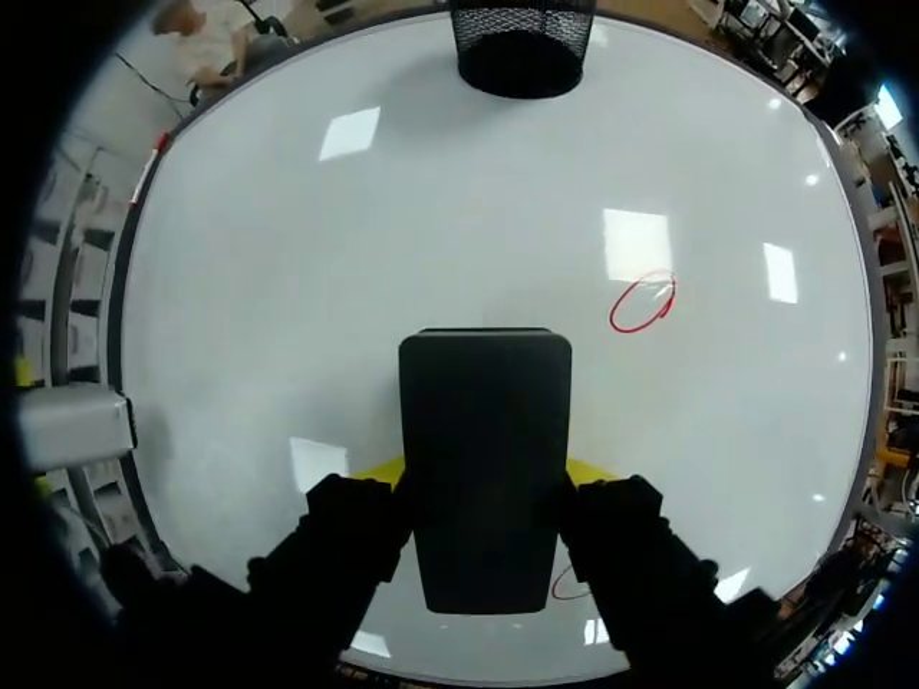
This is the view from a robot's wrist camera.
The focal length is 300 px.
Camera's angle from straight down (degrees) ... 8
